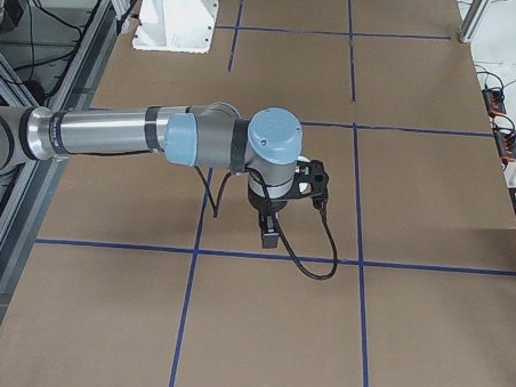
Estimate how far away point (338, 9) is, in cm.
155.0
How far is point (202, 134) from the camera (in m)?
0.59
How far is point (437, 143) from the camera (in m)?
1.21
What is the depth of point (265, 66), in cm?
138.1
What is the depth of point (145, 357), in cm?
89.3
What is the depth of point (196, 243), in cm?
103.5
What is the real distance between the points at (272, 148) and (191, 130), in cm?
11.9
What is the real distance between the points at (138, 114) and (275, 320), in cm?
54.6
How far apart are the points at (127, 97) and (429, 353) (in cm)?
105.6
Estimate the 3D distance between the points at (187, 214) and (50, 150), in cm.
42.8
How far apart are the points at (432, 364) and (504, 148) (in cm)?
69.3
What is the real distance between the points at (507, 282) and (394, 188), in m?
0.33
